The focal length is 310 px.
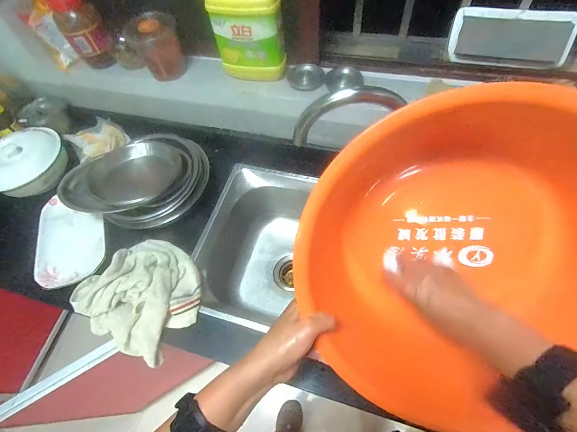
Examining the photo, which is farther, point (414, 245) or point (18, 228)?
point (18, 228)

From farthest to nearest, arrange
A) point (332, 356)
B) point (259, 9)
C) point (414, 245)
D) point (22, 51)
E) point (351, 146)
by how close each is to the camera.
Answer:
1. point (22, 51)
2. point (259, 9)
3. point (414, 245)
4. point (332, 356)
5. point (351, 146)

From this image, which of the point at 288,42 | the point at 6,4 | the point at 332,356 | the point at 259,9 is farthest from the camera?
the point at 6,4

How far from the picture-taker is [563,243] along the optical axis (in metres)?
0.37

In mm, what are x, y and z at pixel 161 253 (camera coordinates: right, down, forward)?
(-296, 88, 708)

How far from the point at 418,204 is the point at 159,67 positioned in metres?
0.68

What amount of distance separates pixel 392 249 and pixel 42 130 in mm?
960

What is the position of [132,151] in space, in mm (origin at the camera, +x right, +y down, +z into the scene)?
(-381, -158, 745)

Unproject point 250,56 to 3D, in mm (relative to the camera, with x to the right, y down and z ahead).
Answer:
(-84, -345, 660)

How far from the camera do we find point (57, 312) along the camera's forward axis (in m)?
1.15

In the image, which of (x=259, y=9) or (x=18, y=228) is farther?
(x=18, y=228)

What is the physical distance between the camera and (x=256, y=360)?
0.32 meters

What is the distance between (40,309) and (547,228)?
1.44 m

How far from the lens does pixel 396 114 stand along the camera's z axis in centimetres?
28.8

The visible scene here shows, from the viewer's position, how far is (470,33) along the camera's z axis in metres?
0.69

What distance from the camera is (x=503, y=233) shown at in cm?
41.6

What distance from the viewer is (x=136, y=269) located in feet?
2.22

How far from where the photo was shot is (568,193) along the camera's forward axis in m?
0.35

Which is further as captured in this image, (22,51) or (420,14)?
(22,51)

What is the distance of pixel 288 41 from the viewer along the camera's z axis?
2.170 ft

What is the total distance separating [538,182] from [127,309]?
744 mm

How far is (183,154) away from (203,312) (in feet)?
1.22

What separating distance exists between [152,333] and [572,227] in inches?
27.28
